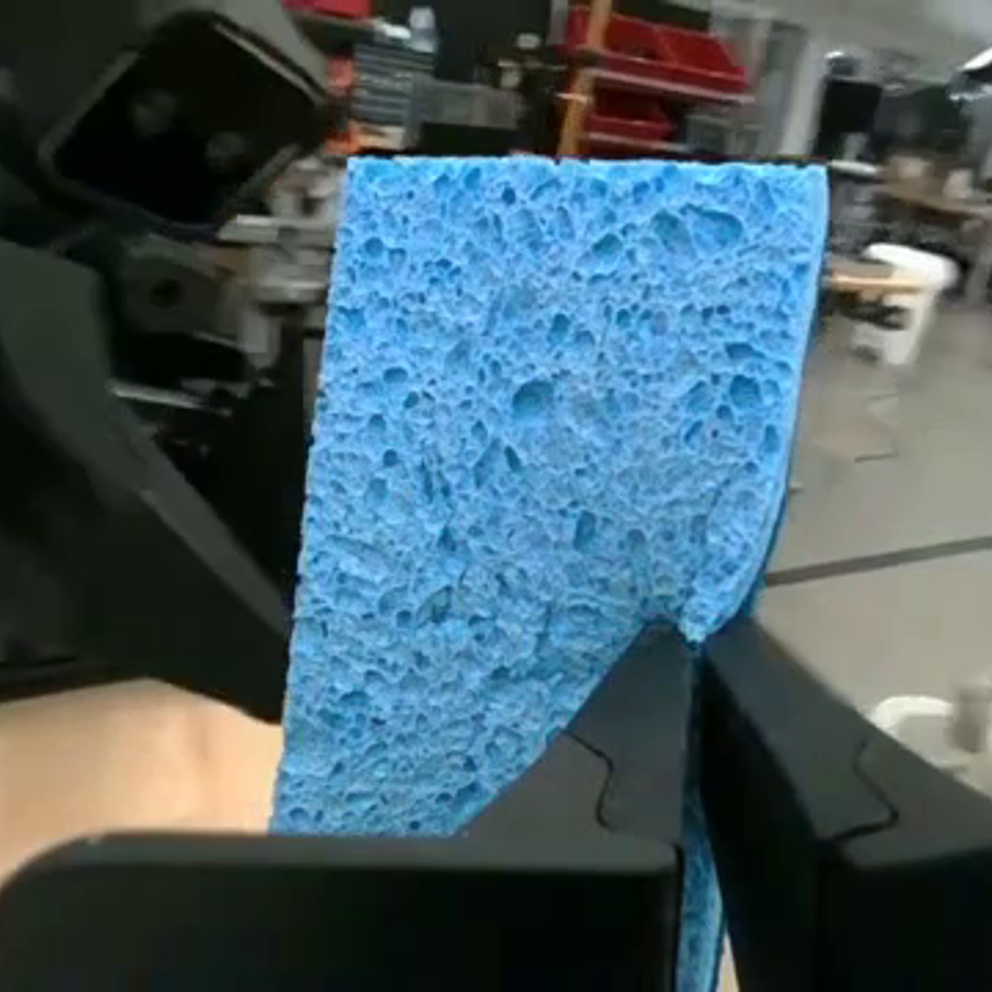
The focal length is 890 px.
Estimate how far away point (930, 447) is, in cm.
400.0
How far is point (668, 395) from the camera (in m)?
0.109
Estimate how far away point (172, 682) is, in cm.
13.4
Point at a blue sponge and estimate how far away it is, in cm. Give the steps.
Position in the image: (574, 301)
Endpoints: (308, 475), (774, 523)
Size in pixels = √((774 - 308)² + (523 - 475)²) = 468 px
True size ≈ 6.1 cm
Depth = focal length · true size / size in pixels = 890 · 6.1 / 468 = 11.6 cm
